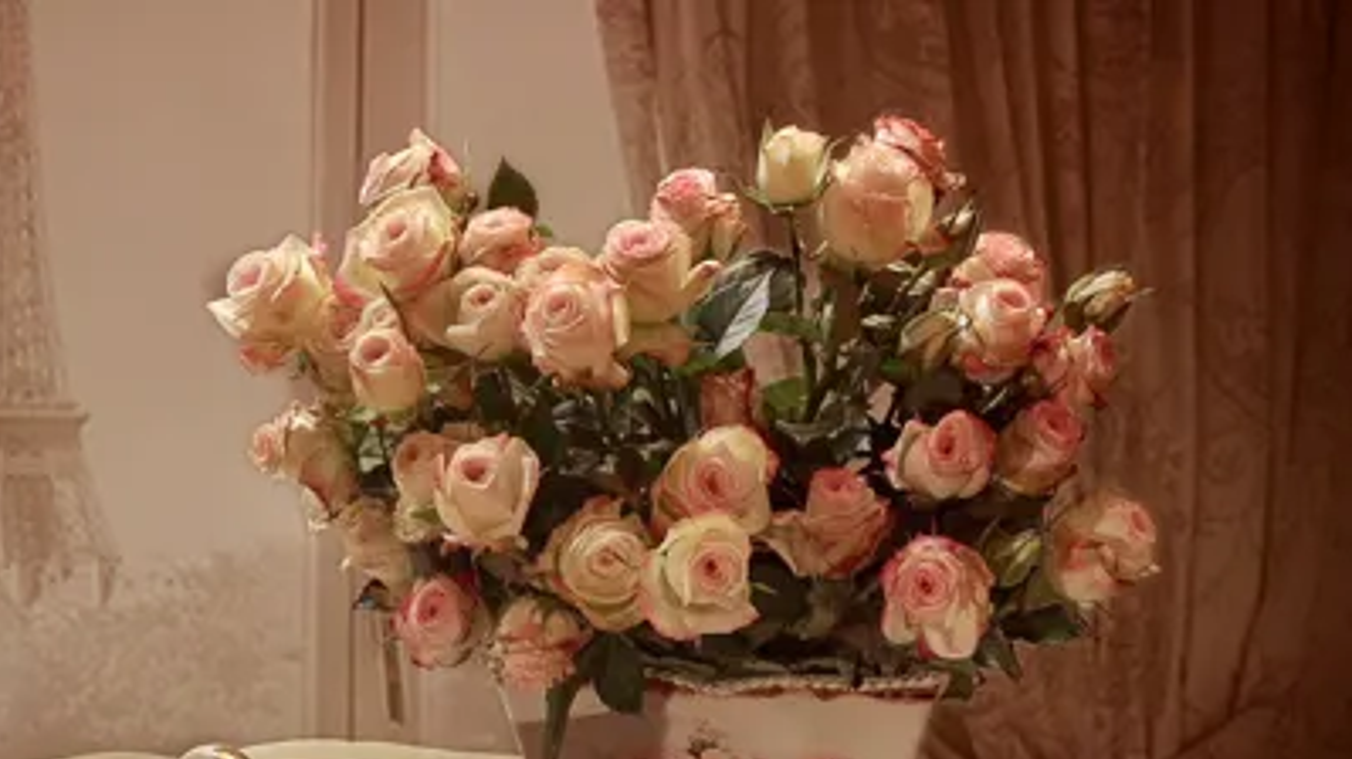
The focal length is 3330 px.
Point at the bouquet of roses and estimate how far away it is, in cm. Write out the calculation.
Pixel: (699, 421)
Endpoints: (245, 360), (1146, 516)
Size in pixels = √((1146 − 245)² + (516 − 360)²) = 914 px
Real size ≈ 27.8 cm
Depth = focal length × real size / size in pixels = 3330 × 27.8 / 914 = 101.3 cm
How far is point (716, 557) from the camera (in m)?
0.956
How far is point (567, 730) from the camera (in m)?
1.062
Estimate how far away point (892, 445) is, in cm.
102.1
